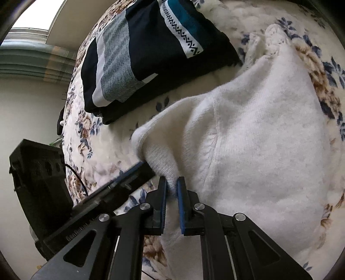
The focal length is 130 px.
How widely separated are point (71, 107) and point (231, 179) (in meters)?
0.893

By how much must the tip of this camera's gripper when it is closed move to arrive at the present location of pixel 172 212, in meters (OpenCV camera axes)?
(-0.001, 0.035, 0.001)

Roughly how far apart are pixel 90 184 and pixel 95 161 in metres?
0.117

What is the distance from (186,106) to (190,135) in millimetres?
34

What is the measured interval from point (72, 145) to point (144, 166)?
630 millimetres

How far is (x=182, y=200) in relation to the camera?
9.0cm

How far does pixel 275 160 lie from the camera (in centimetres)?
10.6

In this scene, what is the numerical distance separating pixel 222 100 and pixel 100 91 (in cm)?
21.2

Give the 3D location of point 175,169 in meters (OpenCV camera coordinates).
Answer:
(0.005, 0.025, 0.140)

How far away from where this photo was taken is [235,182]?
12.8 centimetres

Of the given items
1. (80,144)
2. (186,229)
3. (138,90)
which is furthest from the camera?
(80,144)

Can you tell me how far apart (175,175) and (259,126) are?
106mm

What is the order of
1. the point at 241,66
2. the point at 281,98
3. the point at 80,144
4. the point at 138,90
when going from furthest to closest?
1. the point at 80,144
2. the point at 138,90
3. the point at 241,66
4. the point at 281,98

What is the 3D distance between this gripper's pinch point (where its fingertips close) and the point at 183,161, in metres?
0.028

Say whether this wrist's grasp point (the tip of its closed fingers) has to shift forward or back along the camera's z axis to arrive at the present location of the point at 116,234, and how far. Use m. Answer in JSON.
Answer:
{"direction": "back", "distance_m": 0.067}

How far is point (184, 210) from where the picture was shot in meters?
0.078

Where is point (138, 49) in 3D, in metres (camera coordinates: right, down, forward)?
(-0.052, -0.152, 0.165)

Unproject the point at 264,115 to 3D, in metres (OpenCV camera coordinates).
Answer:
(0.104, -0.034, 0.119)

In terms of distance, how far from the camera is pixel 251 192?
0.120 meters

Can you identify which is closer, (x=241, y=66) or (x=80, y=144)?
(x=241, y=66)

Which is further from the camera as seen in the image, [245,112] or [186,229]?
[245,112]

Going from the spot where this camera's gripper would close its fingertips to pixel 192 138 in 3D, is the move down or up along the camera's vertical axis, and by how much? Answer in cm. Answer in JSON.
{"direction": "up", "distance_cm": 4.4}

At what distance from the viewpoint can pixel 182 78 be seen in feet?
0.631

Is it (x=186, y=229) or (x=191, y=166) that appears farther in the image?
(x=191, y=166)

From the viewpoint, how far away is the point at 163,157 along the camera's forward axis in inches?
5.63

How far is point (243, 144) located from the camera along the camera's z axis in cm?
12.7

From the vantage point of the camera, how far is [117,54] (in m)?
0.188
